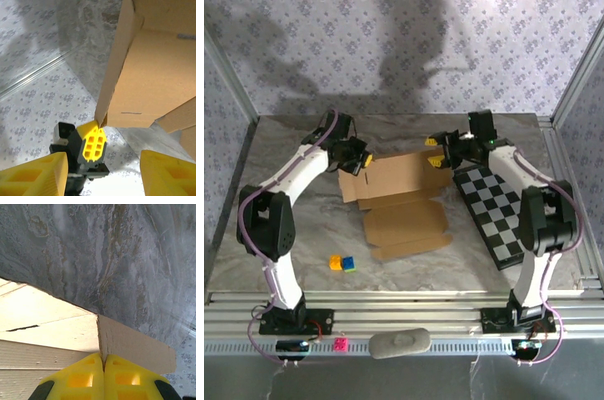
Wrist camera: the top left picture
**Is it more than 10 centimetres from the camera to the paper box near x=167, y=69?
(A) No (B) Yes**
B

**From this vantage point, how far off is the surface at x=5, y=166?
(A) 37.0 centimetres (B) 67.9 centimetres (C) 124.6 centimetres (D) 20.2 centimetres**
B

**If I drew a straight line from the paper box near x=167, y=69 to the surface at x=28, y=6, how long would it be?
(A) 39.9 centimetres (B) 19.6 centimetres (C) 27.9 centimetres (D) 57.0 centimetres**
A

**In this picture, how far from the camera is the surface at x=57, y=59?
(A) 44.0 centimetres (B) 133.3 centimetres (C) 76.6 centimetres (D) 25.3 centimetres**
C

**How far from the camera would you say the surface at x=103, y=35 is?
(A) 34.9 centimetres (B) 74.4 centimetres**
A

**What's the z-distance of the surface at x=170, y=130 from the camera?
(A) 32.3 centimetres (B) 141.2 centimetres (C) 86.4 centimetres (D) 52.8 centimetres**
A

